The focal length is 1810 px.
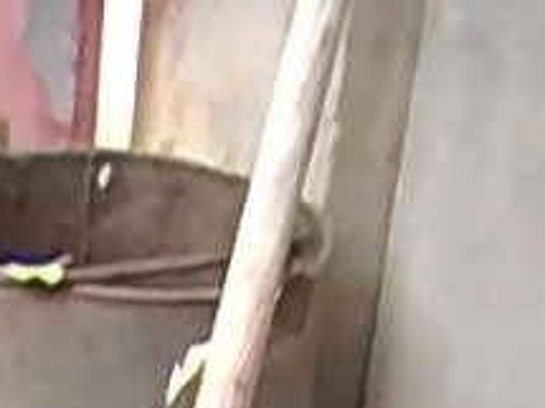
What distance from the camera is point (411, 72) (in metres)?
1.177

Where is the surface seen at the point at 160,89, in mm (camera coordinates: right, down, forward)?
(-87, -88, 1407)

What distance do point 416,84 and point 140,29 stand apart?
1.009ft

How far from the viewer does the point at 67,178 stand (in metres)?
1.212

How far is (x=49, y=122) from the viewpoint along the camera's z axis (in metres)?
1.379

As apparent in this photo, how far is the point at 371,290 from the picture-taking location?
1231 mm

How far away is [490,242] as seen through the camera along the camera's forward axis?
112.8cm

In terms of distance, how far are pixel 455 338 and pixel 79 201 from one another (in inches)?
10.52

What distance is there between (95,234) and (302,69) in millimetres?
337

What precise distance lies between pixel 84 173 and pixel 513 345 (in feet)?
1.013

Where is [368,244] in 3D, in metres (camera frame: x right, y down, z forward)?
(0.065, 0.027, 1.214)

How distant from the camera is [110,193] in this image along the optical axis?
3.984 feet

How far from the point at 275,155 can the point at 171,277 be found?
0.185 metres

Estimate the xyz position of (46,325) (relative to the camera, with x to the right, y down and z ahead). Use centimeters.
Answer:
(-12.9, 6.9, 102.7)

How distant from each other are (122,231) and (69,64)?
193 millimetres

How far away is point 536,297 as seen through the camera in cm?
108.8

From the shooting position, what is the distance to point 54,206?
1.219 metres

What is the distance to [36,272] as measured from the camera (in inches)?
39.35
